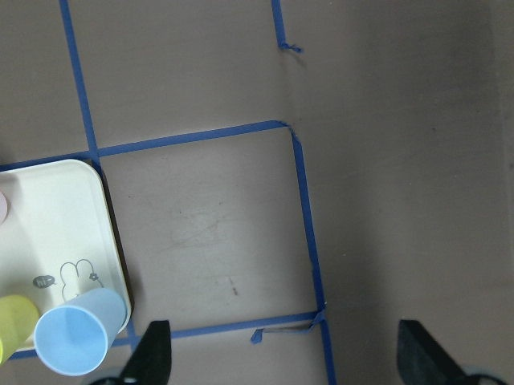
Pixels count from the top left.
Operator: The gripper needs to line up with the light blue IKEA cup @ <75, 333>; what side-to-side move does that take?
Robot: 229 millimeters left, approximately.
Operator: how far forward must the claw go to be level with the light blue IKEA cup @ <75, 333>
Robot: Still 259 millimeters.
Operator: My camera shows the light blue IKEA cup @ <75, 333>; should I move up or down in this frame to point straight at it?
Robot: Move the hand down.
